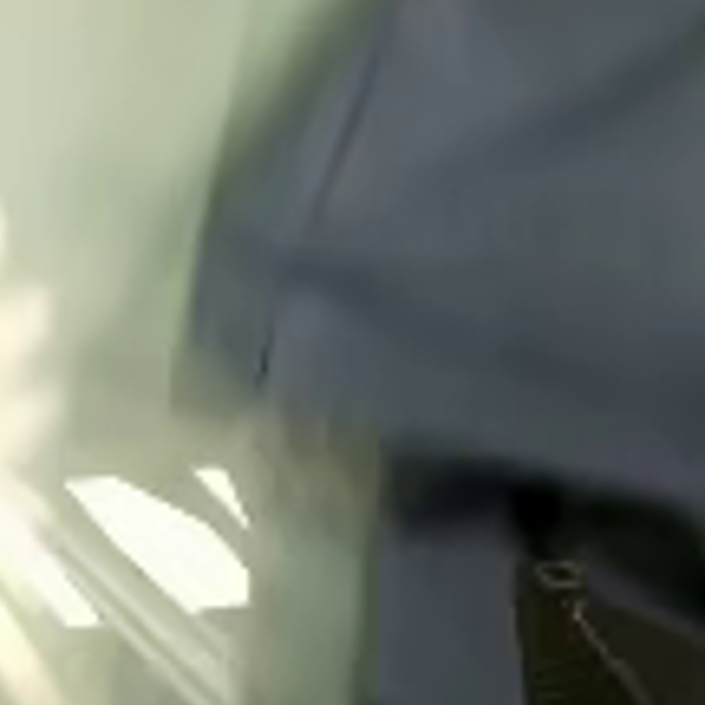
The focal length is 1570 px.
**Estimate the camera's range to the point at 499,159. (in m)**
0.319

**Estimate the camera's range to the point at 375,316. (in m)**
0.315

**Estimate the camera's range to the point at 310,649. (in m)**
0.347

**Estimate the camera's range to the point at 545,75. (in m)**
0.320

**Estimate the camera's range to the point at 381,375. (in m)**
0.320

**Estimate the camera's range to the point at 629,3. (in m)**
0.322

